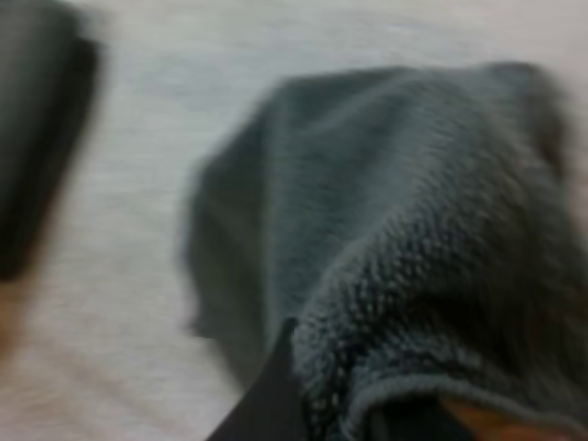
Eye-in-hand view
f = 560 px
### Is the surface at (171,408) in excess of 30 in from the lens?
No.

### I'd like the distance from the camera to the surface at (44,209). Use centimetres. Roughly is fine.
36

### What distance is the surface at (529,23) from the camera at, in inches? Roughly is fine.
11

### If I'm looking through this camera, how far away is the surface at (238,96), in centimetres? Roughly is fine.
33

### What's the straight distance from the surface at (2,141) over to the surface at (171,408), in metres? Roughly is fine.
0.18

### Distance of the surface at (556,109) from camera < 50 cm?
Yes.

